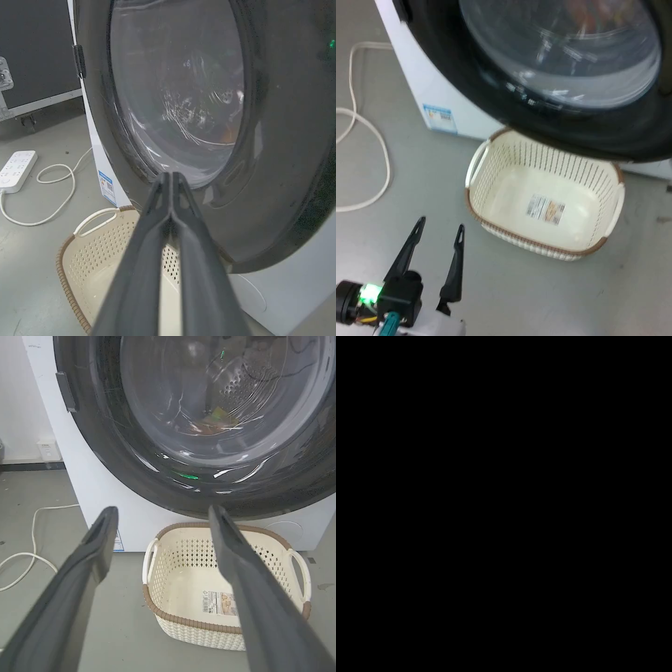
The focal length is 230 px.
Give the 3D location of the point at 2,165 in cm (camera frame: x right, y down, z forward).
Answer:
(-70.7, -1.1, 95.1)

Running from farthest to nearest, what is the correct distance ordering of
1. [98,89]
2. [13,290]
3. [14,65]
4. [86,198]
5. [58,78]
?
[58,78]
[14,65]
[86,198]
[13,290]
[98,89]

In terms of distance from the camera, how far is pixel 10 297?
534mm

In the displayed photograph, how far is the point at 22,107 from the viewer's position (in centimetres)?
102.4

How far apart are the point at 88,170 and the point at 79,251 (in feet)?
1.523

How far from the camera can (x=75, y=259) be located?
1.675 ft

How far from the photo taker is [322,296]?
33.8 cm

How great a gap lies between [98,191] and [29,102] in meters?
0.594

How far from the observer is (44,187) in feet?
2.792

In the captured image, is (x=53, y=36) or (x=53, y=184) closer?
(x=53, y=184)

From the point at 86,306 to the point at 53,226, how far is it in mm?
309

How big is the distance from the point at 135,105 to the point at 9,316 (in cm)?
55.3

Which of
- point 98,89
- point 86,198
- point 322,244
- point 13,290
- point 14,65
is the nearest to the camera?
point 322,244

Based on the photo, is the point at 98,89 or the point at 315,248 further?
the point at 98,89

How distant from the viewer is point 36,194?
817 mm

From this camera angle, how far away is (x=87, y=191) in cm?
83.3

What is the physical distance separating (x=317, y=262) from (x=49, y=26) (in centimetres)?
123.6

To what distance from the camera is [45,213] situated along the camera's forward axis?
745mm

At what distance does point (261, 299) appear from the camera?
0.439 meters

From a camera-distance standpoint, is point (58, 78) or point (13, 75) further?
point (58, 78)

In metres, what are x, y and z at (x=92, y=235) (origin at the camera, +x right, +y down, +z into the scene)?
(-0.178, 0.161, 0.538)

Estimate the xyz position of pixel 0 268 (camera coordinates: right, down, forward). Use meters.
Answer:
(-0.447, 0.269, 0.590)

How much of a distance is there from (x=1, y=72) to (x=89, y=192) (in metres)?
0.631
